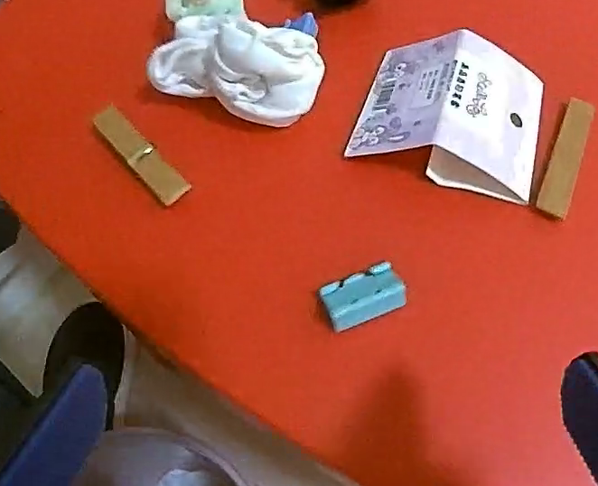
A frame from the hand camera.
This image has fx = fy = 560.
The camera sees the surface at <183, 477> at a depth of 58 centimeters.
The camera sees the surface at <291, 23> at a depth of 25 centimeters.
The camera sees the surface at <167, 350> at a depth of 19 centimeters.
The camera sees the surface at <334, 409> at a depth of 17 centimeters.
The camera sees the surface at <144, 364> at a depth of 69 centimeters.
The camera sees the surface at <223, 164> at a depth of 22 centimeters.
